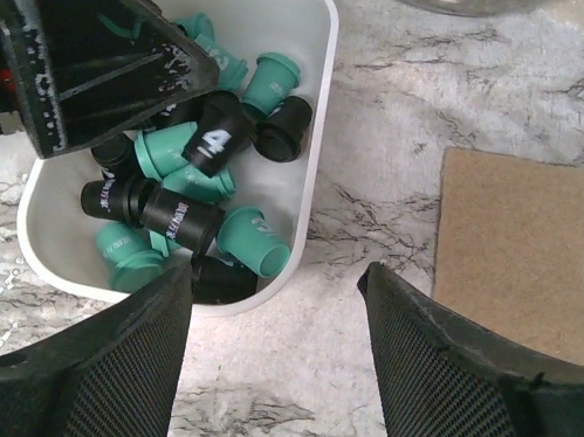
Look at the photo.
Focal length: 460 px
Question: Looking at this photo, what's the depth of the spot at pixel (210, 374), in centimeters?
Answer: 28.7 centimetres

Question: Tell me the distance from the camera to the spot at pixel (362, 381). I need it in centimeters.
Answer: 28.6 centimetres

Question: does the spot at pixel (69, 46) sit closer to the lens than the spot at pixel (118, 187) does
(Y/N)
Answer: Y

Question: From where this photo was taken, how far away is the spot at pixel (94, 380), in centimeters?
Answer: 7.1 centimetres

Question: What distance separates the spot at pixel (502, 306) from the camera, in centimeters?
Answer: 29.6 centimetres

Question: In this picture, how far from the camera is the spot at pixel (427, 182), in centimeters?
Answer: 33.6 centimetres

